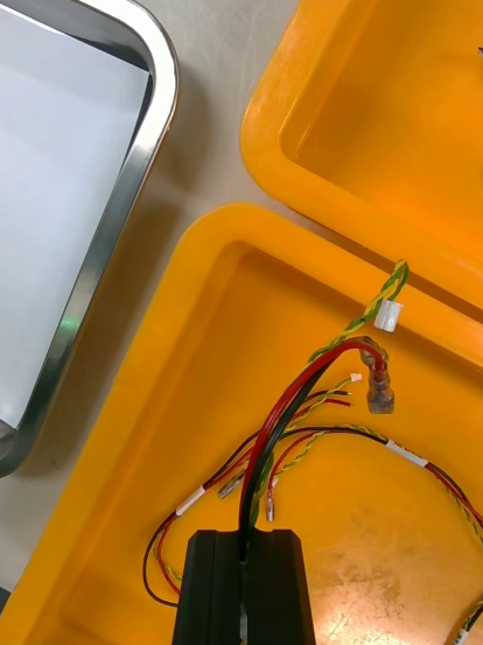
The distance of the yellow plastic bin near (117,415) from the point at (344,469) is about 13.3 cm.
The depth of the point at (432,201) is 23.0 cm.
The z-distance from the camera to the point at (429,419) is 24.8 cm.
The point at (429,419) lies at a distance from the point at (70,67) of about 26.4 cm.
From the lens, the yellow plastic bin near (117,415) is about 19.7 cm away.
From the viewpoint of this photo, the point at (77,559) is 23.9 cm away.
